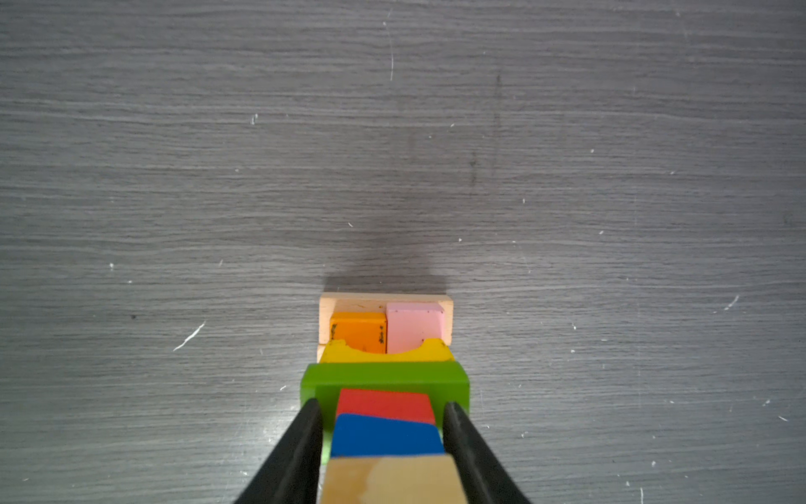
(1) Where is the green rectangle @ 383,374 vertically relative to where my hand is pointing, in the wrist camera image, in millimetres? A rough figure will do.
Solution: That's 4 millimeters up, gripper frame.
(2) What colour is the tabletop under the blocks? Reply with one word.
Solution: Grey
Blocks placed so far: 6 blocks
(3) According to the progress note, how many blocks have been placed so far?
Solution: 6 blocks
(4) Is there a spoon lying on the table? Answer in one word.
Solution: No
(5) Find the depth of the plain cube @ 393,477. Use millimetres. A rough figure will do.
Solution: Estimated at 65 millimeters.
(6) From the fingertips, how far forward (along the gripper axis) is the green rectangle @ 383,374, in millimetres? A rough figure will do.
Solution: The green rectangle @ 383,374 is 12 millimeters ahead.
(7) Give me the side offset to the orange rectangle @ 359,332, measured from the fingertips. Use millimetres. A rough figure will do.
Solution: Approximately 12 millimeters left.
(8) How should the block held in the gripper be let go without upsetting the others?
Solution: Make sure it is resting steadily, then open the fingers slowly and evenly.
